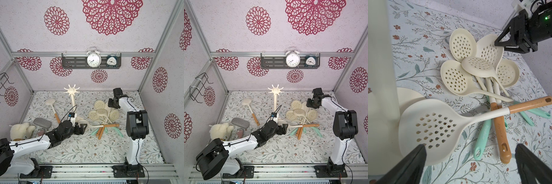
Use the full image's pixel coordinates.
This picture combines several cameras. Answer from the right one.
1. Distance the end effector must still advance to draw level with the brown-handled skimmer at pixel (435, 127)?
9.4 centimeters from the fingertips.
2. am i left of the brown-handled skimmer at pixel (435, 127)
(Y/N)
N
